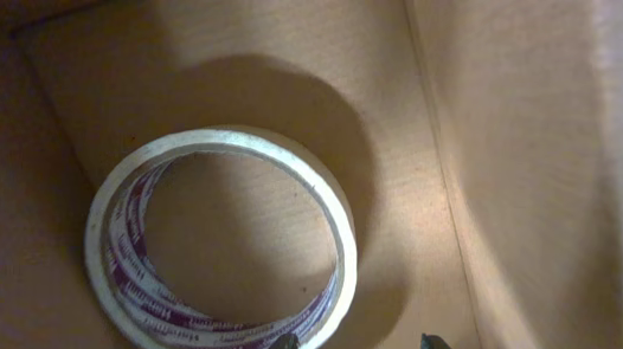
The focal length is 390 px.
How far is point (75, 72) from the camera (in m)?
0.13
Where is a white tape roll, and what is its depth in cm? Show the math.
Position in the image: (211, 347)
Edges: (88, 271), (353, 233)
Span in pixels = √((353 - 88)² + (271 - 233)²) = 268 px
Physical span ≈ 9.2 cm
Depth = focal length · physical span / span in pixels = 390 · 9.2 / 268 = 13.4 cm
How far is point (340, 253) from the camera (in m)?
0.13
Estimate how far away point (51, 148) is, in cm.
13.2
